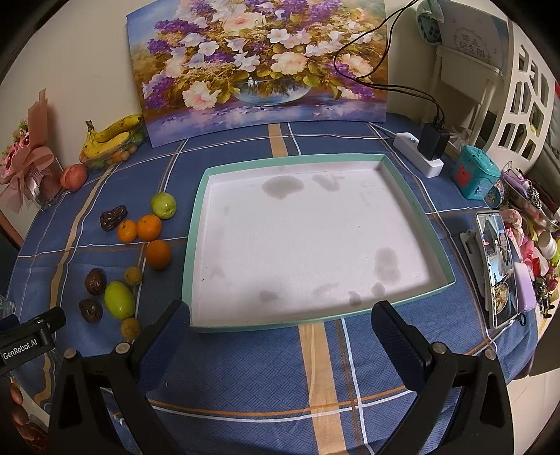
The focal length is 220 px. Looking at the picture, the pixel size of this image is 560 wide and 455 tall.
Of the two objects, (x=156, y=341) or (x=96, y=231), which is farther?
(x=96, y=231)

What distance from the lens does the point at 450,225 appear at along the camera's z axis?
25.3 centimetres

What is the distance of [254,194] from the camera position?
0.983 feet

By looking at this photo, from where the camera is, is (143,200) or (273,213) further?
(143,200)

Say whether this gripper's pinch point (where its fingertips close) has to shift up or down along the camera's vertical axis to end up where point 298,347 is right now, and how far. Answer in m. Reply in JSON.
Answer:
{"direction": "down", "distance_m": 0.065}

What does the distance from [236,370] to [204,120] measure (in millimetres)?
474

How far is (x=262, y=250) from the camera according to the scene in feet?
0.81

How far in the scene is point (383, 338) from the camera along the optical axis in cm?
8.6

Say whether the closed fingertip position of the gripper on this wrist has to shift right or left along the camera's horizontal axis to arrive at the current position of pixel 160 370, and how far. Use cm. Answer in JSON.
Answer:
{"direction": "left", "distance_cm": 4.9}

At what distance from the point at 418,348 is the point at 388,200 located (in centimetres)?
26.6

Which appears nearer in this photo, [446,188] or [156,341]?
[156,341]

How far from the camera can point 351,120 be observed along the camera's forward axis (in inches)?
17.04

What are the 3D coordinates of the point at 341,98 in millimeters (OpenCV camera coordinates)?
(141, -321, 395)

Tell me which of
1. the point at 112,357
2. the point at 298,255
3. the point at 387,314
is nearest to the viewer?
the point at 112,357

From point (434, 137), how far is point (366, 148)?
138 mm

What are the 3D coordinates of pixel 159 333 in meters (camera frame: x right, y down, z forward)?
(-0.048, 0.037, 0.071)

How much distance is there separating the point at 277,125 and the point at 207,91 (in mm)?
176

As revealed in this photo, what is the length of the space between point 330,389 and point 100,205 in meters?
0.49

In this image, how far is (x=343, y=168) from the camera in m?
0.32

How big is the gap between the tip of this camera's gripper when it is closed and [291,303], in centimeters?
8.7

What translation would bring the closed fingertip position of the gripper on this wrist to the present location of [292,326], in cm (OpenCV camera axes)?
(1.1, 4.3, 5.8)

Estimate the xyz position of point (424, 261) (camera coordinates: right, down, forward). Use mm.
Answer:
(182, 27, 224)

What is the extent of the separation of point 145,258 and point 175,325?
18.9 cm

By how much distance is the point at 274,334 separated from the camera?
19.4 cm

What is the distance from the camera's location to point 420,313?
191mm

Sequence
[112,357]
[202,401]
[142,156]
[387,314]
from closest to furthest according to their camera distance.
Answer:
[112,357], [387,314], [202,401], [142,156]

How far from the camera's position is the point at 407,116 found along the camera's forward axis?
1.608 feet
